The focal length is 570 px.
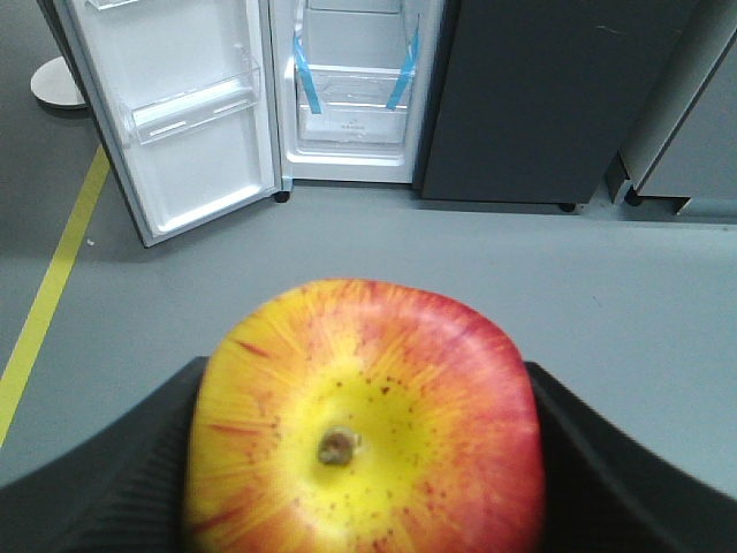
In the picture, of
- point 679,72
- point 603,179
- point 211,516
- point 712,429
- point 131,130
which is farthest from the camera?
point 603,179

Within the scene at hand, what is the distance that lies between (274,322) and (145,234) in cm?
134.0

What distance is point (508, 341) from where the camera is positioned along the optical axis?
0.108 meters

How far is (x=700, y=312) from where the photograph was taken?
4.695 ft

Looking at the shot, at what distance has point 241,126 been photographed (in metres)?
1.296

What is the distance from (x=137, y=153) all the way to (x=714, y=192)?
4.803ft

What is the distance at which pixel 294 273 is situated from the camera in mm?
1422

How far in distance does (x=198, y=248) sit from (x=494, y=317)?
2.499ft

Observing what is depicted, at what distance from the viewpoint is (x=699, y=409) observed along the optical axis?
1268 mm

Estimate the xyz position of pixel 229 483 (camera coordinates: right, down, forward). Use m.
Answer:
(-0.021, 0.034, 0.088)

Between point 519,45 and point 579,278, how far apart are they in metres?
0.614

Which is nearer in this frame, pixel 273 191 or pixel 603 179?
pixel 273 191

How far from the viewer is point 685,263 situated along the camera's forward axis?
1530 mm

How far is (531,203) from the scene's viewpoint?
158.6cm

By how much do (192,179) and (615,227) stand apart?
1.133 metres

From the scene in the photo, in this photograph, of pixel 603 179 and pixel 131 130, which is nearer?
pixel 131 130

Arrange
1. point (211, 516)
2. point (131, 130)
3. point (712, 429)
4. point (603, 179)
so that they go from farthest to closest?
1. point (603, 179)
2. point (712, 429)
3. point (131, 130)
4. point (211, 516)

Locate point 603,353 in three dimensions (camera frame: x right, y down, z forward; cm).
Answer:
(55.4, 21.9, 134.0)

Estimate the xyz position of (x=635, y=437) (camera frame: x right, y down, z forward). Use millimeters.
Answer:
(571, 379, 1223)

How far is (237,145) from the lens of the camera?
133.3cm

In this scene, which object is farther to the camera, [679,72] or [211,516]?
[679,72]

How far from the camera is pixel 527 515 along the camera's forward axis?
0.089 m

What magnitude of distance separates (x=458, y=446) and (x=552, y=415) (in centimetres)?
1.7
